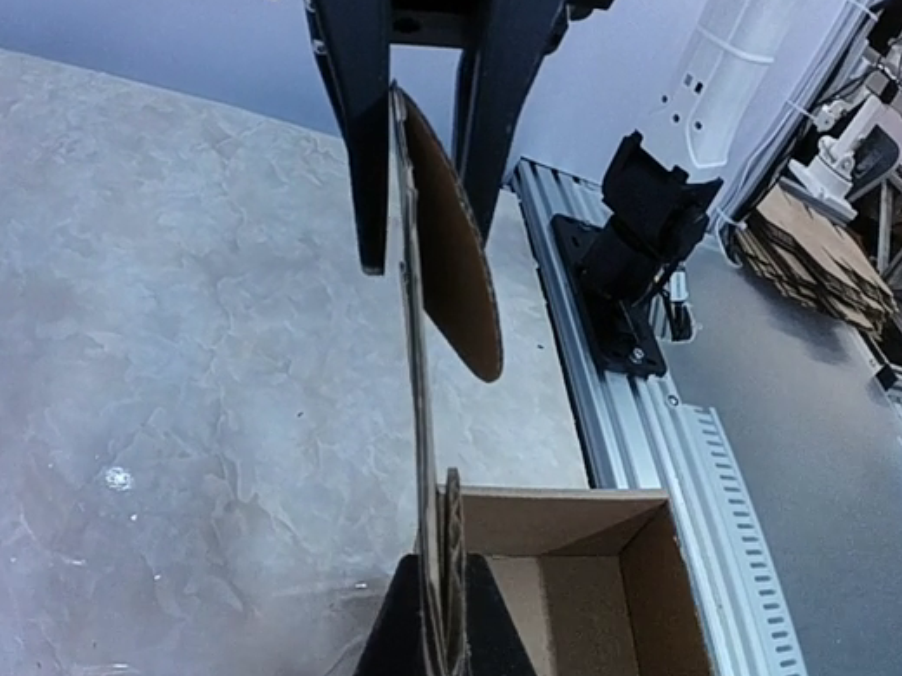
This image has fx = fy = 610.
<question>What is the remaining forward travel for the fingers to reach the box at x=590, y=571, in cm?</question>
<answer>12.5 centimeters.</answer>
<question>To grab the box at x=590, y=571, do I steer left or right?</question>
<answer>Right.</answer>
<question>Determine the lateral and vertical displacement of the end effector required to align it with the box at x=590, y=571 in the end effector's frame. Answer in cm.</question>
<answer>Right 8.1 centimeters and down 17.7 centimeters.</answer>
